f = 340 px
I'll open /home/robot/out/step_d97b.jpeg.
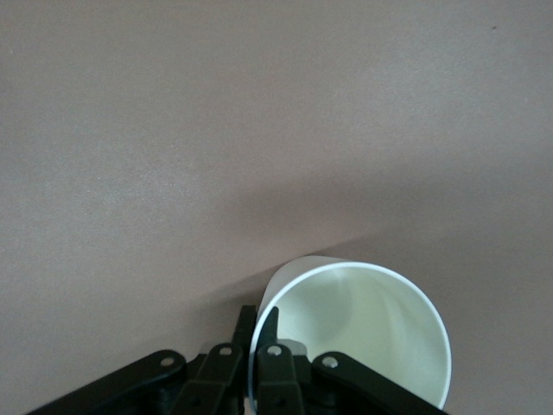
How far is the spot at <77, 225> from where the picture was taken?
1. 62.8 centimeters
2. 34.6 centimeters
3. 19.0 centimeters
3. 19.0 centimeters
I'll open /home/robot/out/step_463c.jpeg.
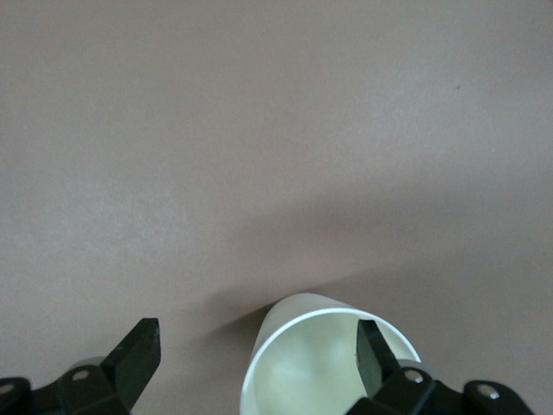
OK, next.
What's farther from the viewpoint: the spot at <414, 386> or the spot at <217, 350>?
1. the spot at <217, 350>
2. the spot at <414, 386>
1. the spot at <217, 350>
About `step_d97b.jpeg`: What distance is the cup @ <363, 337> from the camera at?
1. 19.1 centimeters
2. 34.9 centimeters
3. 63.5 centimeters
1. 19.1 centimeters
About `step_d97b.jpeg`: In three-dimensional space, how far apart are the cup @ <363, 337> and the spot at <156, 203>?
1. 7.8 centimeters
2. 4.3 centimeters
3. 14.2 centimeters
3. 14.2 centimeters
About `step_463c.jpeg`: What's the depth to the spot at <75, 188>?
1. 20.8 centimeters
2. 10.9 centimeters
1. 20.8 centimeters
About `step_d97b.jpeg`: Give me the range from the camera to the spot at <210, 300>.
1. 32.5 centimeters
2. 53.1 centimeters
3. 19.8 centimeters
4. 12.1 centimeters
3. 19.8 centimeters
